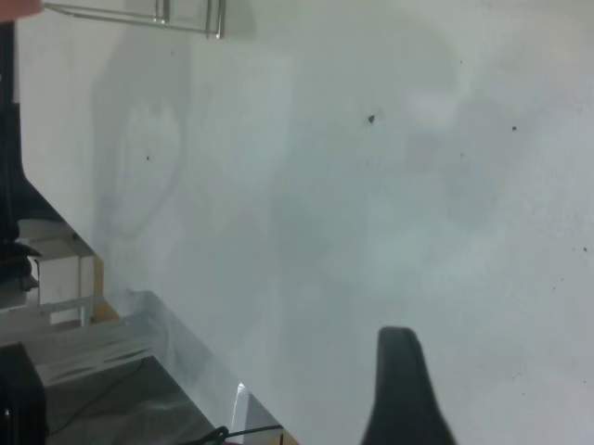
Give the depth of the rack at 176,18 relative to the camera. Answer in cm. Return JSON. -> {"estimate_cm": 46.4}
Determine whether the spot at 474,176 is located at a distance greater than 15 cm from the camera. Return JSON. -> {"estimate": true}
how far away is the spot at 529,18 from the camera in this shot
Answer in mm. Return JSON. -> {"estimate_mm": 241}
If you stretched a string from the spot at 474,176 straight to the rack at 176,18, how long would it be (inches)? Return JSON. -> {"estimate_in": 11.9}
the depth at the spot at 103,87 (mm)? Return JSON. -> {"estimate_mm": 598}
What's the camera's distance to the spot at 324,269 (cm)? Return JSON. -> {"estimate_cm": 36.1}
